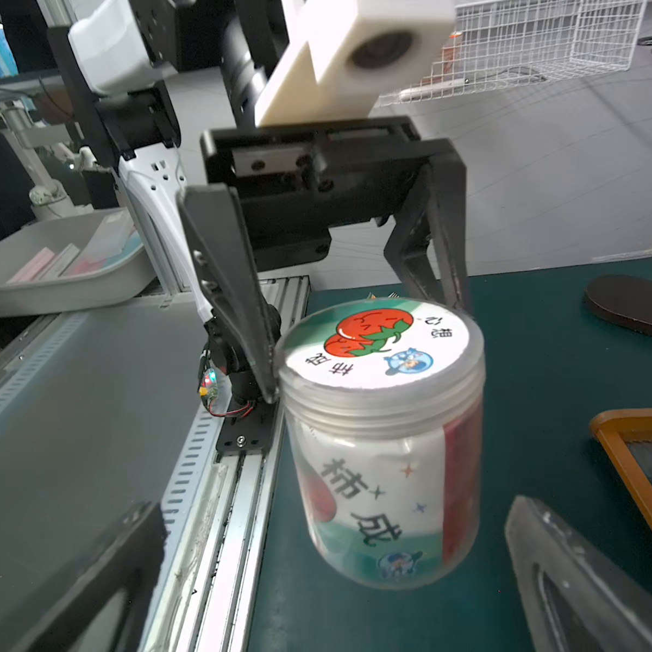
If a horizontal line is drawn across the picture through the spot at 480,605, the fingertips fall above it.
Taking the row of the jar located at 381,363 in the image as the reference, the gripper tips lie below it.
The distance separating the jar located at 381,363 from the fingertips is 0.05 m.
